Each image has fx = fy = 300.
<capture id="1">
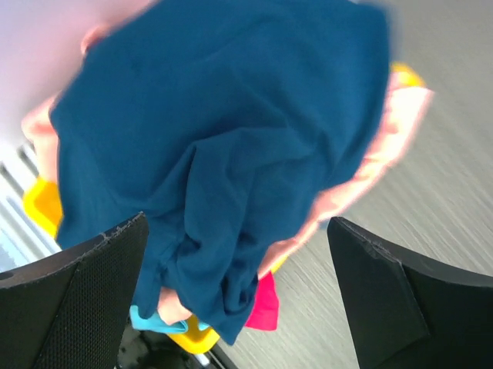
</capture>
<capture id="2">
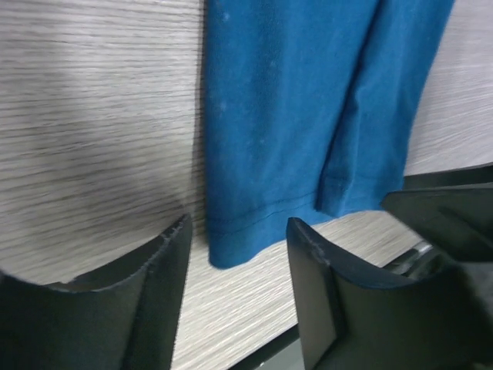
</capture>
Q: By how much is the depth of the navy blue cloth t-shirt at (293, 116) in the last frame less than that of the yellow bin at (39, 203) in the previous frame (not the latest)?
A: 14.8 centimeters
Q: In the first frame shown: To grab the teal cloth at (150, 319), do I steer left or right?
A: left
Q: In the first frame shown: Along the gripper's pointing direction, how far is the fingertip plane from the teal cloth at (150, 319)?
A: 0.7 centimeters
